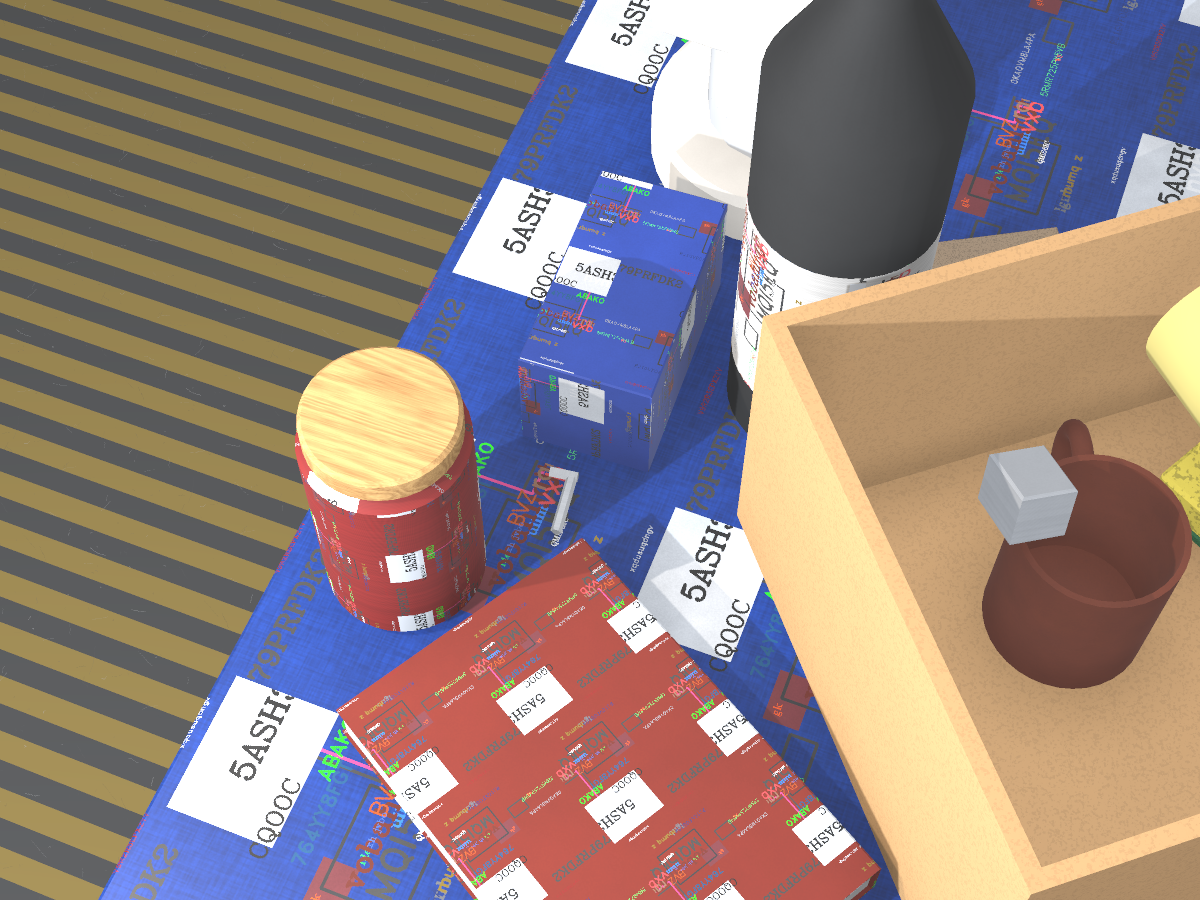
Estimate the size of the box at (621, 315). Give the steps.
Physical size: about 13.9 cm
Endpoints: (570, 448), (670, 189)
Size in the image = sqrt((670 - 570)^2 + (448 - 189)^2) = 278 px
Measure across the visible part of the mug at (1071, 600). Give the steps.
Physical size: about 11.2 cm
Endpoints: (1033, 678), (1138, 465)
Size in the image = sqrt((1138 - 1033)^2 + (678 - 465)^2) = 237 px
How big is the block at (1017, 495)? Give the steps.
Physical size: about 4.2 cm
Endpoints: (981, 502), (1073, 486)
Size in the image = sqrt((1073 - 981)^2 + (502 - 486)^2) = 93 px
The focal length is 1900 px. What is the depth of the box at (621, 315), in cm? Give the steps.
Depth = focal length * physical size / size in the image = 1900 * 13.9 / 278 = 95.0 cm
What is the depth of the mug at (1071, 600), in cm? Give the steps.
Depth = focal length * physical size / size in the image = 1900 * 11.2 / 237 = 89.8 cm
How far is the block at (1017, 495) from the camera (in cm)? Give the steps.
Depth = focal length * physical size / size in the image = 1900 * 4.2 / 93 = 85.8 cm
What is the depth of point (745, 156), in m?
1.008
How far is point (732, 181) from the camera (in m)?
1.000
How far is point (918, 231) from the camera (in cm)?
80.4
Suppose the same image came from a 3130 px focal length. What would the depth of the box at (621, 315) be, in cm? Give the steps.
Depth = focal length * physical size / size in the image = 3130 * 13.9 / 278 = 156.5 cm
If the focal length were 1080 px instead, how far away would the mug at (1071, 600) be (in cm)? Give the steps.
Depth = focal length * physical size / size in the image = 1080 * 11.2 / 237 = 51.0 cm
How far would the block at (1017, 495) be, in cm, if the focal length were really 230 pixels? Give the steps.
Depth = focal length * physical size / size in the image = 230 * 4.2 / 93 = 10.4 cm
